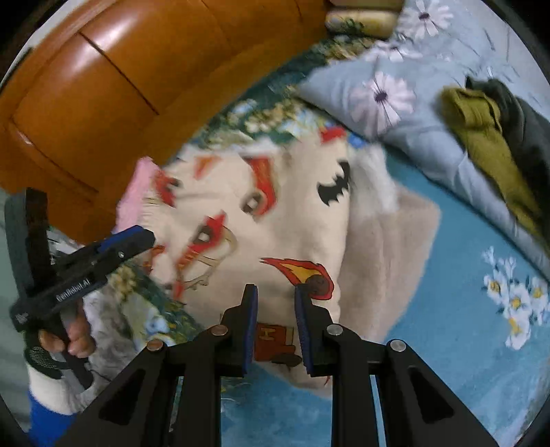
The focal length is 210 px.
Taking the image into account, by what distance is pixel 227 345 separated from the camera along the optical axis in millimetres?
70

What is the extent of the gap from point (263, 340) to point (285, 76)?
27.68 inches

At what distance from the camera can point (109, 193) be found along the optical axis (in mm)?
446

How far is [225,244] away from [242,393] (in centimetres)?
22.9

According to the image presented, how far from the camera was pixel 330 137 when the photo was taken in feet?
0.549

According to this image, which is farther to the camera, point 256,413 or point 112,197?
point 112,197

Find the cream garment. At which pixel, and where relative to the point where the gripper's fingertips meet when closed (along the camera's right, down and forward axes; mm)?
(268, 234), offset (-6, -38, 38)

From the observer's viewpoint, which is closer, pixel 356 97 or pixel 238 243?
pixel 238 243

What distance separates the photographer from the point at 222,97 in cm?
53.9

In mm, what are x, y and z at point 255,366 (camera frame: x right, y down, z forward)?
(-26, 181, 253)

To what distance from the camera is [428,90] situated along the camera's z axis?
0.247 m

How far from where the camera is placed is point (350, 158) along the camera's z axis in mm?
159

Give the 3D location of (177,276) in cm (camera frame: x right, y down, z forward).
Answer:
(-8.8, 3.6, 17.5)

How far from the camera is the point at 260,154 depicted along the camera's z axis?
219mm

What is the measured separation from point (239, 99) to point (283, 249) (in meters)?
0.599

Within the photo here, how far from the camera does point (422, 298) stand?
0.227m

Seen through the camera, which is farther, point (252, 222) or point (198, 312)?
point (252, 222)

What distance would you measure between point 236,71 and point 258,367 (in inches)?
29.69
